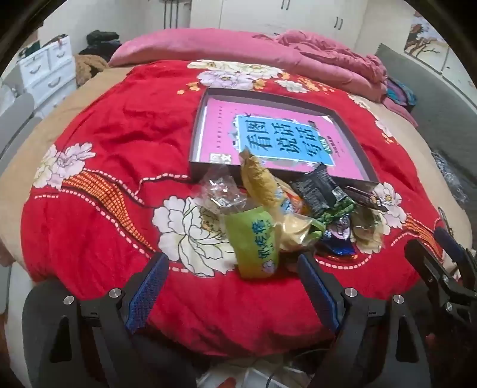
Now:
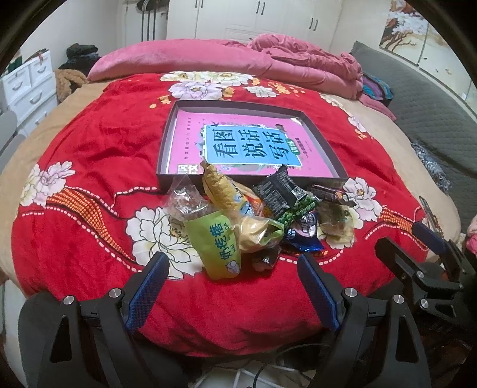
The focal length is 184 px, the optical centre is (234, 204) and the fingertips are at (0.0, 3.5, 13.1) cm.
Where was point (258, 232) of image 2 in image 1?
[301, 231]
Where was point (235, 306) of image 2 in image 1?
[265, 308]
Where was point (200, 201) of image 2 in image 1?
[237, 194]
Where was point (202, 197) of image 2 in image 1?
[239, 190]
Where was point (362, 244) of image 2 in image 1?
[388, 251]
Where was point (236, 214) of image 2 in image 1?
[277, 211]
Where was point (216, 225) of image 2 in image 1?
[258, 221]
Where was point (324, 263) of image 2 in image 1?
[354, 267]
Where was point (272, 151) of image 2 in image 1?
[305, 148]
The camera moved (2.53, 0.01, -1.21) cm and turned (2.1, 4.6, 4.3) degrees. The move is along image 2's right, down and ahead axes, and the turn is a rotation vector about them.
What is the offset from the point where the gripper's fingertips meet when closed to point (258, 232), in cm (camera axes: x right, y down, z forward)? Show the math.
Match in image 1: (301, 231)
Lens distortion: too large to triangulate
Depth by eye ≈ 16.6 cm
Right of the camera = (x - centre x) · depth / focal length = (258 - 234) · 16.6 / 184 = 2.2 cm
Down from the camera = (y - centre y) · depth / focal length = (232 - 204) · 16.6 / 184 = 2.5 cm
From the fingertips = (right, down, depth) - fingertips = (2.2, 2.5, 16.6) - (0.0, 3.5, 13.1) = (2.2, -1.0, 3.5) cm
Is that point where the fingertips would close? no
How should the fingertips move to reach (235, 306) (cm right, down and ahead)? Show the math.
Match in image 1: (265, 308)
Lens distortion: too large to triangulate
Depth by eye ≈ 17.4 cm
Right of the camera ≈ 0.1 cm
Down from the camera ≈ 10.8 cm
From the fingertips = (right, down, depth) - fingertips = (0.1, 10.8, 17.4) - (0.0, 3.5, 13.1) = (0.1, 7.3, 4.3) cm
Is that point where the fingertips would close? no
